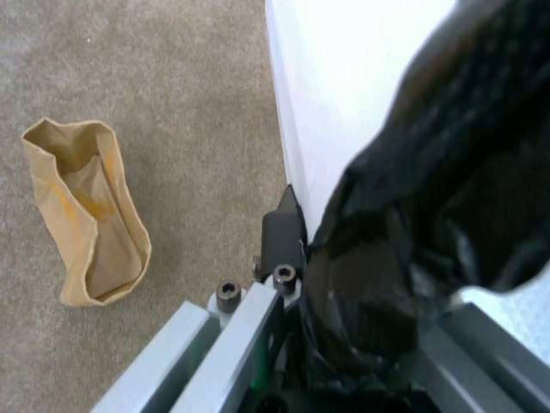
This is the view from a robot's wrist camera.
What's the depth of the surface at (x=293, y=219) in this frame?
5.0 inches

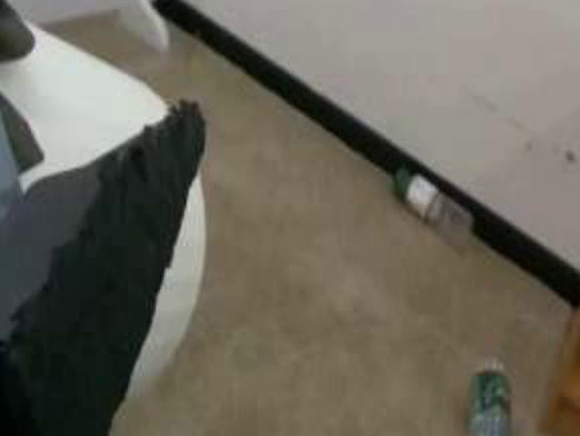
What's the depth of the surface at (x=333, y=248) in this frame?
44.7 inches

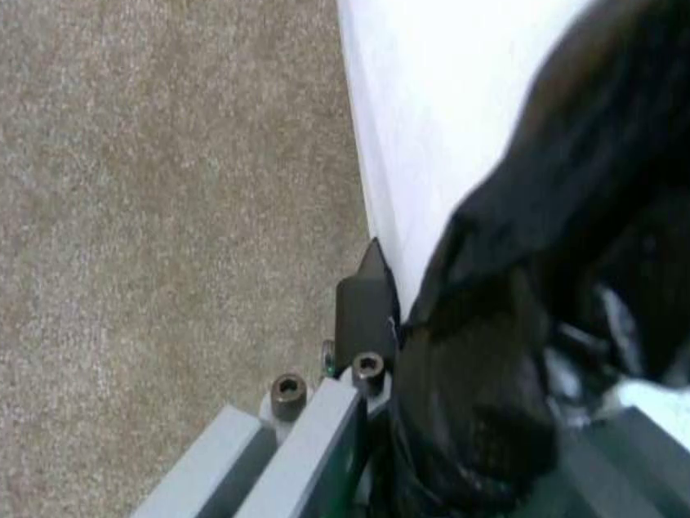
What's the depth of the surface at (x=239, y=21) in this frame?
11.3 inches

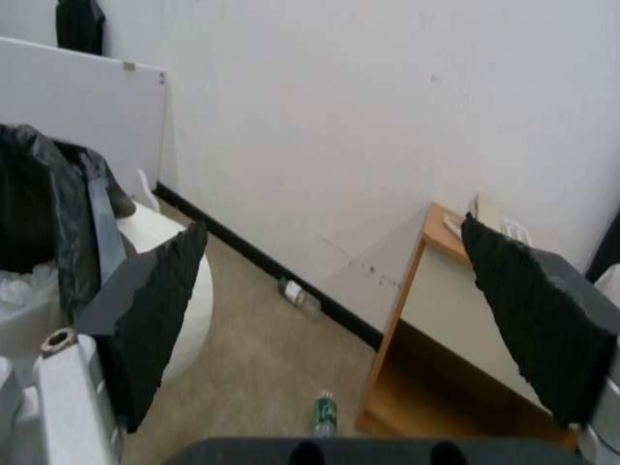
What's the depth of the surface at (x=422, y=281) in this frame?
27.1 inches

